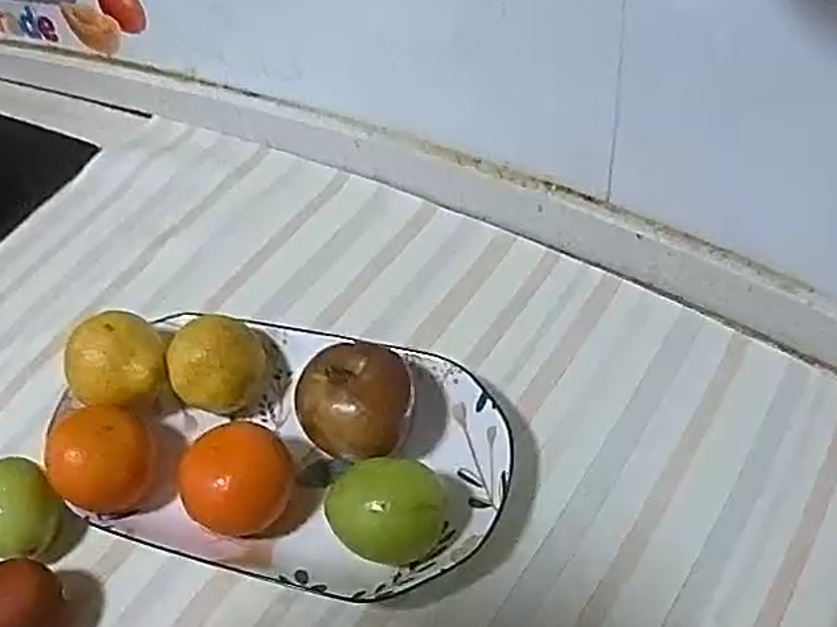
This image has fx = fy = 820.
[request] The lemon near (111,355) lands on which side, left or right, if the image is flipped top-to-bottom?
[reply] left
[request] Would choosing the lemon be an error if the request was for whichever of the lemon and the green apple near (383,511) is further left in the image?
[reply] no
